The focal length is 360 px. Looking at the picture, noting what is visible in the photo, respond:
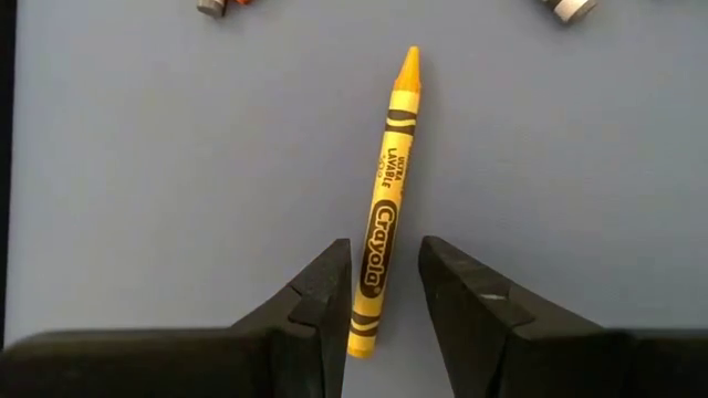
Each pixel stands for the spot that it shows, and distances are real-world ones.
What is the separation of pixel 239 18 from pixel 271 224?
69mm

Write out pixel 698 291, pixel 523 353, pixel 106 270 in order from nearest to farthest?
pixel 523 353
pixel 698 291
pixel 106 270

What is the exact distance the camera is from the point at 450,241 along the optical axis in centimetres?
10.5

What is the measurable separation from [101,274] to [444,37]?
0.480ft

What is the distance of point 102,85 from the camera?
0.13 m

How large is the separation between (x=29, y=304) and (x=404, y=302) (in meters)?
0.15

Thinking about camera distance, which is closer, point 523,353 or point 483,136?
point 523,353

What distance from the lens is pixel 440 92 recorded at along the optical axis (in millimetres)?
104

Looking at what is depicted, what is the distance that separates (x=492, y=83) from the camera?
0.331 ft

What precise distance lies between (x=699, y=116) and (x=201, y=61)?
0.475 feet

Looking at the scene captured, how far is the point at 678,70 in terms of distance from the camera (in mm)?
91

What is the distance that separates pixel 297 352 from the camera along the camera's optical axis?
1.89 inches

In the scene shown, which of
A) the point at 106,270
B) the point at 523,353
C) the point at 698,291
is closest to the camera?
the point at 523,353

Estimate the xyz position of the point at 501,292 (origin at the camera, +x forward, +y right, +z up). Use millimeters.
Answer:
(70, 29, -19)

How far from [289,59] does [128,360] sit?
99mm

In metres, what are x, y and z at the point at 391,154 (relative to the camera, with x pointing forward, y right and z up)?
(0.102, 0.011, 0.012)

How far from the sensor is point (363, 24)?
0.11m

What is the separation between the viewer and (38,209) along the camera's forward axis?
0.14 metres

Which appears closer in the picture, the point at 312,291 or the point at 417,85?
the point at 312,291

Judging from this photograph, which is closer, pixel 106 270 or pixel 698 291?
pixel 698 291

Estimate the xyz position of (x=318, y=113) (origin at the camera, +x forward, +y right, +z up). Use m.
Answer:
(0.113, -0.011, 0.026)

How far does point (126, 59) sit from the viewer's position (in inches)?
5.09

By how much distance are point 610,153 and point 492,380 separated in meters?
0.07
